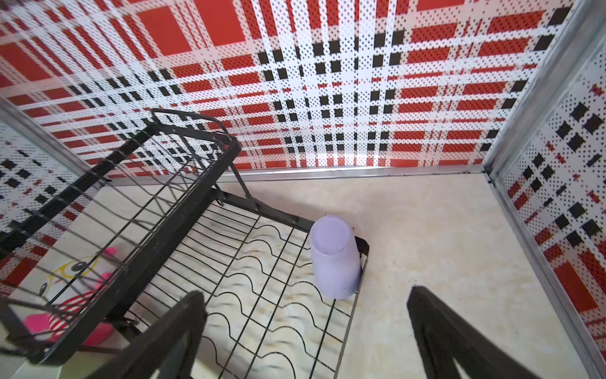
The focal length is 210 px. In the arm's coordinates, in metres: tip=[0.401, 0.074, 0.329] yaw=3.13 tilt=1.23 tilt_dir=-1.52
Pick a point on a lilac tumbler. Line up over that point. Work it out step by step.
Lilac tumbler: pixel (335, 255)
Spot straight below the gripper: (340, 375)
Gap right in the image ≈ 0.011 m (measured parallel to the ground, though from here the point appears left of the landing spot)
Gap up in the image ≈ 0.104 m
Image right, in the arm's axes = (cos(yaw), sin(yaw)) = (cos(3.13), sin(3.13)) = (-1.000, 0.012)
Image up, in the arm's axes = (-sin(yaw), cos(yaw)) = (-0.012, -1.000)
Move = gap right × image right + gap up × image up = 0.011 × (-1.000, 0.012) + 0.104 × (-0.012, -1.000) = (-0.012, -0.104) m
Target = tip + move = (0.401, 0.074) + (-0.012, -0.104) = (0.389, -0.030) m
Distance to move = √((-0.012)² + (-0.104)²) = 0.105 m
Lined up before moving (within 0.02 m)? 0.105 ≥ 0.02, so no
